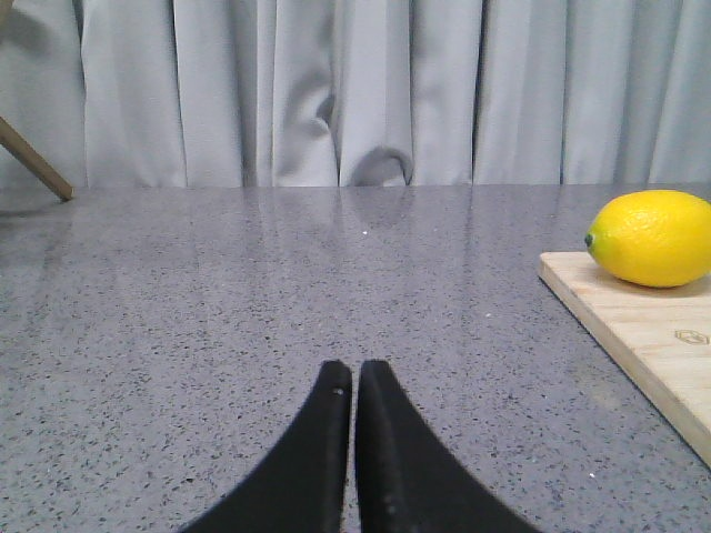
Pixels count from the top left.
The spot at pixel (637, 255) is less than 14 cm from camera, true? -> no
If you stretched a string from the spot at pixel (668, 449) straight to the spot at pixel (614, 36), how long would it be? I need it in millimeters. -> 580
